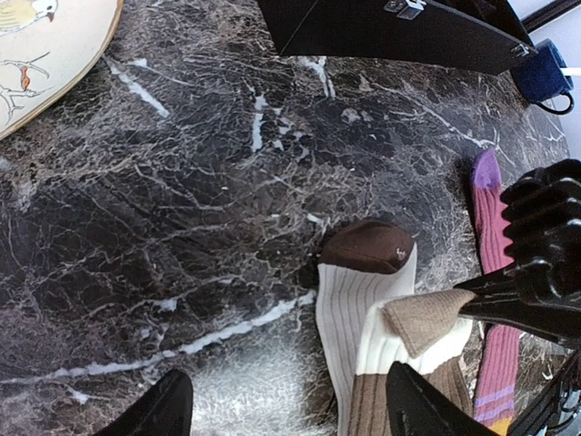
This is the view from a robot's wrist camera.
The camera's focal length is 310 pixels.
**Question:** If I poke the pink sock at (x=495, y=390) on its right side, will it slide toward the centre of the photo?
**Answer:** yes

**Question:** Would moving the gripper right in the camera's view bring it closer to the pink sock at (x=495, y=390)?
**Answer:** yes

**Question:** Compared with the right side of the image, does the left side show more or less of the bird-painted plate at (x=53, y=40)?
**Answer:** more

